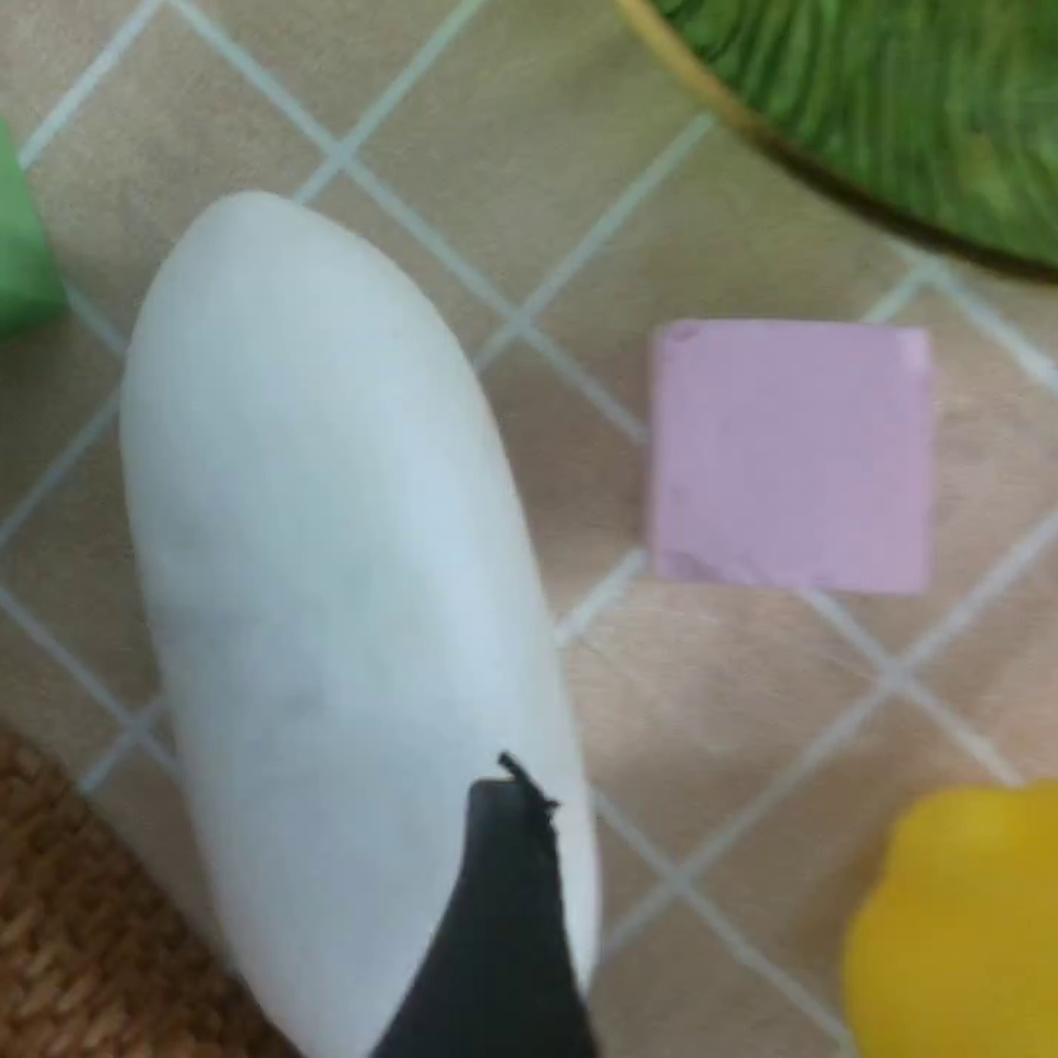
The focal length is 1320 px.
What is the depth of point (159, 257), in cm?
23.0
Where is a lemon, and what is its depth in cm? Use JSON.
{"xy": [1017, 926], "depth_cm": 16.1}
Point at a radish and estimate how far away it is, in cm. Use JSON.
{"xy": [326, 588], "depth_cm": 16.7}
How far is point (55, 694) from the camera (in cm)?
23.5
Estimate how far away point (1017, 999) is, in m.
0.156
